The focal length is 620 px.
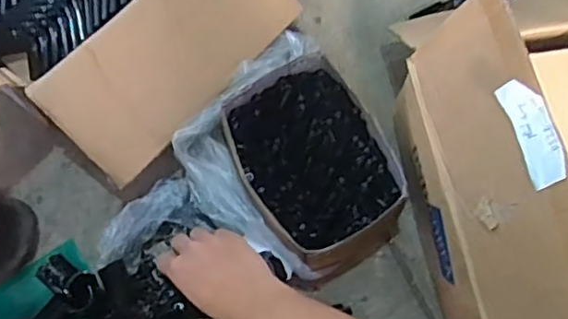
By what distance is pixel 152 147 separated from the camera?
0.681 meters

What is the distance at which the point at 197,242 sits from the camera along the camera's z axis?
62.8 cm

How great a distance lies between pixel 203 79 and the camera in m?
0.697

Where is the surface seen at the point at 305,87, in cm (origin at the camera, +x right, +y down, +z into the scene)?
(2.4, -8.1, 69.6)

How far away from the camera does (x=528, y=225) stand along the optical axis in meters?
0.503

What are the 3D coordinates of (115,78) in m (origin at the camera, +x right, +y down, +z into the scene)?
(-0.178, -0.085, 0.662)

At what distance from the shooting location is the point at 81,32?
0.677 m

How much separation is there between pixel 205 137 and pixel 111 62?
0.128 meters

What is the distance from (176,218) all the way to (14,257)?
18.8 centimetres

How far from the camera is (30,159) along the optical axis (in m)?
0.755

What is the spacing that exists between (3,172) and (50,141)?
68 millimetres

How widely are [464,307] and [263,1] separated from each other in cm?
40.2

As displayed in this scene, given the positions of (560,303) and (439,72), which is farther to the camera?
(439,72)

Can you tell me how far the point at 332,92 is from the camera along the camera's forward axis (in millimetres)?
696

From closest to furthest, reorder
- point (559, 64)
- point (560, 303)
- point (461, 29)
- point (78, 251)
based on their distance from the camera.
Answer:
1. point (560, 303)
2. point (461, 29)
3. point (559, 64)
4. point (78, 251)

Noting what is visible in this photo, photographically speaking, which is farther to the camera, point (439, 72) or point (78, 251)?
point (78, 251)

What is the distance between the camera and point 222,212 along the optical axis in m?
0.650

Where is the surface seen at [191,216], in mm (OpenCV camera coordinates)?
(-101, 62, 679)

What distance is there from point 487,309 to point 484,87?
0.198 metres

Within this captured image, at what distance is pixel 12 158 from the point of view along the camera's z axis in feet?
2.483

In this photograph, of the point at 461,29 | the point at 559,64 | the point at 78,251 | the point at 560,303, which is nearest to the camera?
the point at 560,303

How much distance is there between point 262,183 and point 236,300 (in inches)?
6.53

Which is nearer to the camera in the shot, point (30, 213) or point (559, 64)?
point (559, 64)
